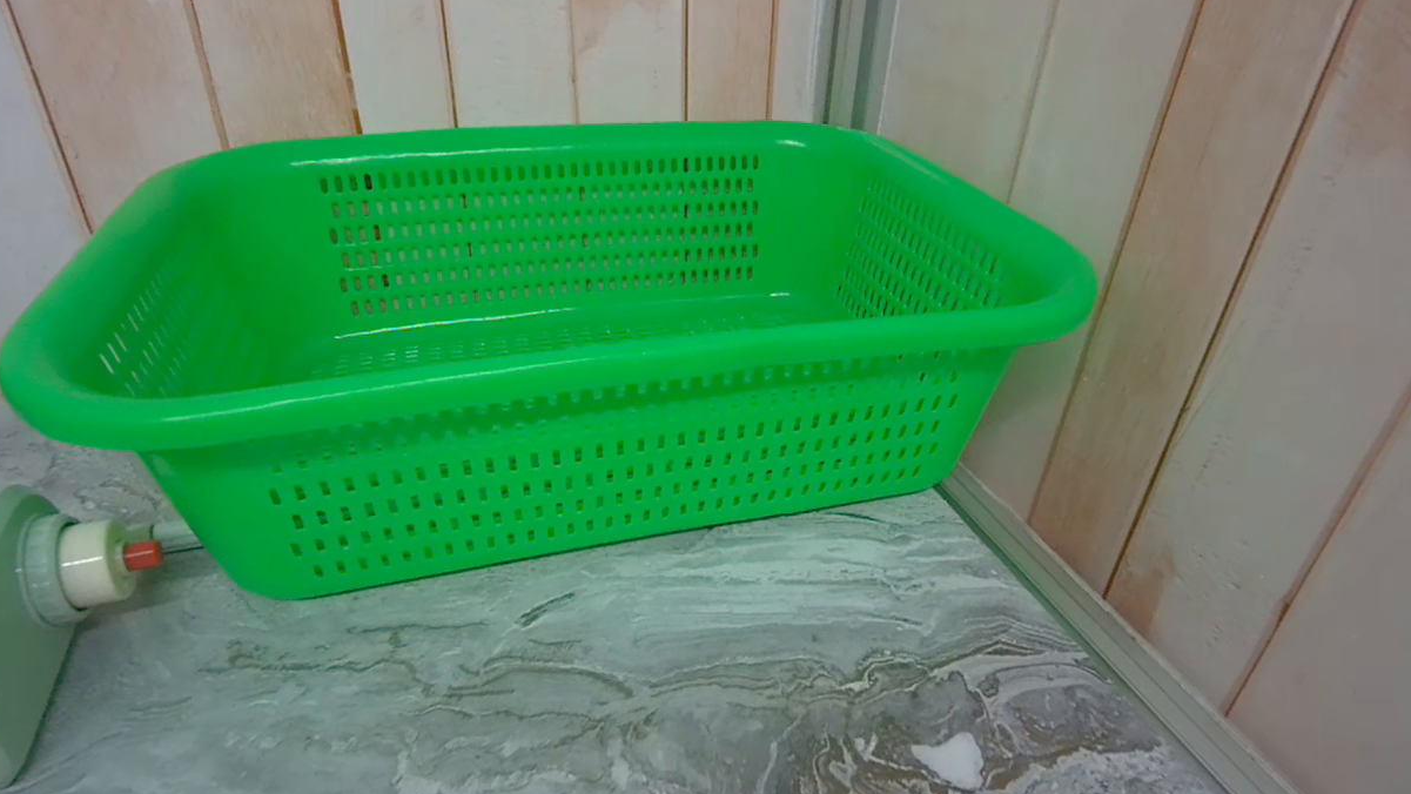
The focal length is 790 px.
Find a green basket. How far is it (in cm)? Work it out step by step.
Location: (664, 392)
Opposite edges: (24, 416), (1055, 235)
Apparent size = √((1055 − 24)² + (416 − 235)²) = 1047 px
Real size ≈ 35.3 cm
Distance from the camera = focal length × real size / apparent size = 790 × 35.3 / 1047 = 26.6 cm
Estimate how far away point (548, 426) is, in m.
0.258
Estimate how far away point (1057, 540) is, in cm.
39.6
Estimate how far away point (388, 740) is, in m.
0.244
